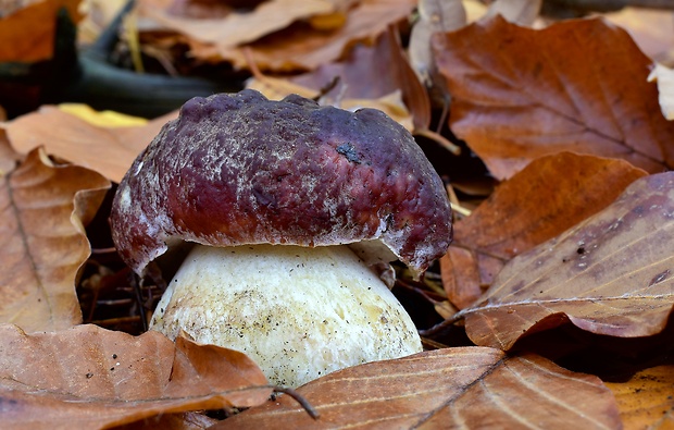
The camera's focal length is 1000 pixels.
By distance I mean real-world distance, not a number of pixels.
Query: How distant is pixel x=185, y=314 from pixel x=145, y=177?
Result: 3.6 centimetres
Query: Check which of the dry brown leaf at x=529, y=216 and the white mushroom stem at x=286, y=308 is farther from the camera.
Result: the dry brown leaf
Query: Which object lies further away from the lens, the curled dry leaf at x=589, y=274 or pixel x=489, y=46?
Result: pixel x=489, y=46
Query: distance camera the mushroom at x=283, y=231
Result: 23.8 centimetres
Query: need distance the curled dry leaf at x=589, y=274 to the white mushroom stem at x=286, y=308
Result: 8.1 centimetres
Query: Would you say pixel x=185, y=314 lies more than 14 centimetres from where the camera is? Reply YES or NO.
Result: YES
Query: distance from camera to pixel x=145, y=177?
Result: 25.4 centimetres
Query: Pixel x=572, y=296 is how far from the camera?
Result: 26.0 centimetres
